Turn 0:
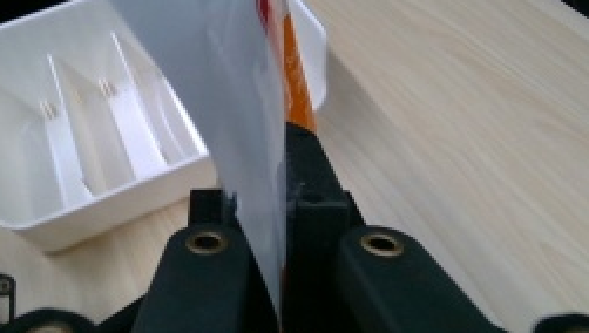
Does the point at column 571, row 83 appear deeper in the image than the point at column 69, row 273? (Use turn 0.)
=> Yes.
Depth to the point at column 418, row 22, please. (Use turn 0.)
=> 451 millimeters.
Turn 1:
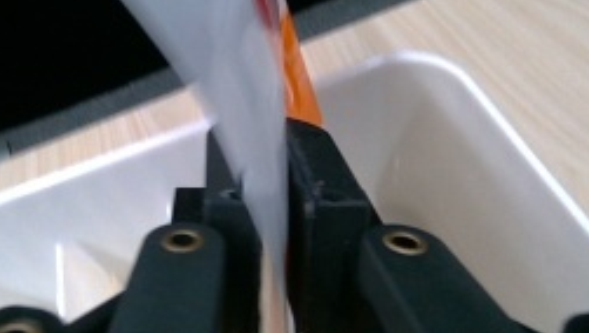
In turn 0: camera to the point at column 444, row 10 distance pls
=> 459 millimeters.
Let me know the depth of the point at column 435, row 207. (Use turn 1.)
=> 244 millimeters.
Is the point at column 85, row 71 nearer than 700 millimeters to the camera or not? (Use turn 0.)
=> Yes.
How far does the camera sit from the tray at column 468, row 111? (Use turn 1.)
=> 193 millimeters.
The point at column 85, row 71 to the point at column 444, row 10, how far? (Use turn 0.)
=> 310 millimeters.
